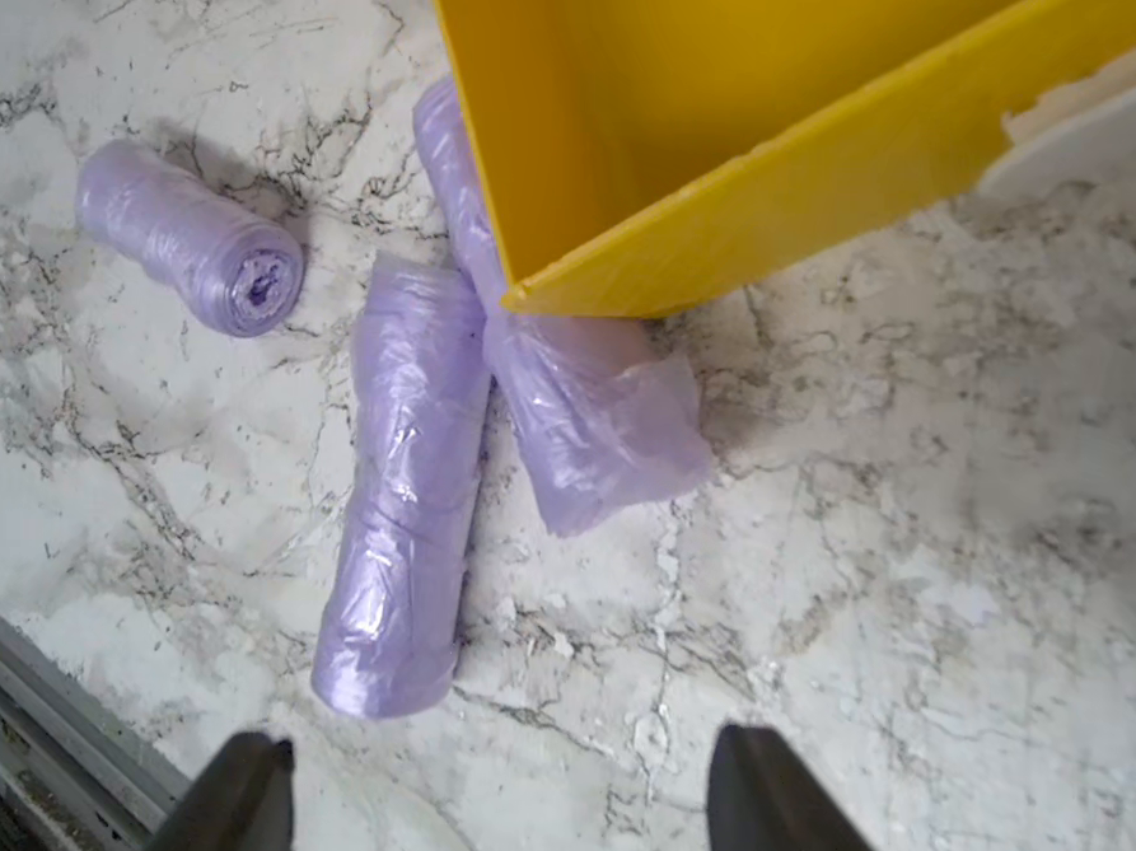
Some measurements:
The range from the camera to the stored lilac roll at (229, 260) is 10 inches.
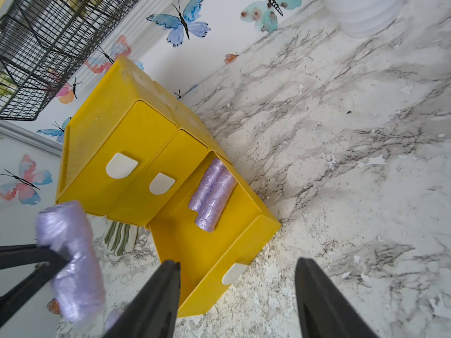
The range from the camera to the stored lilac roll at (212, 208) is 16 inches.
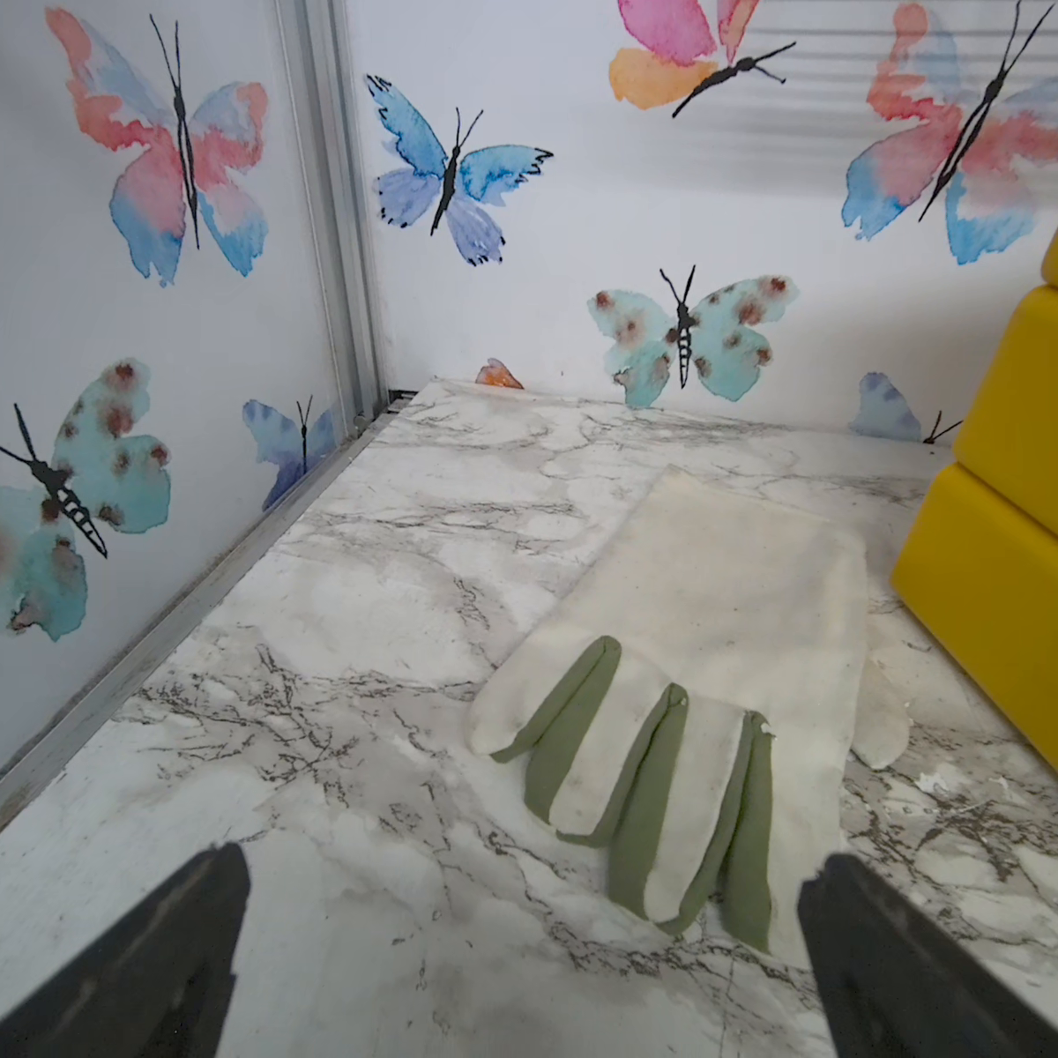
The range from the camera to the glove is 10 inches.
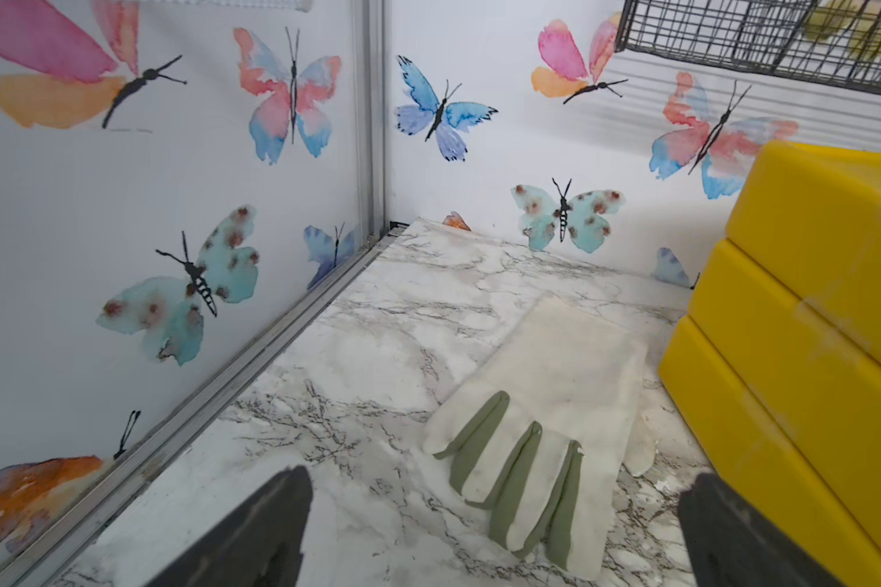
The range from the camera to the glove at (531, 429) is 12 inches.
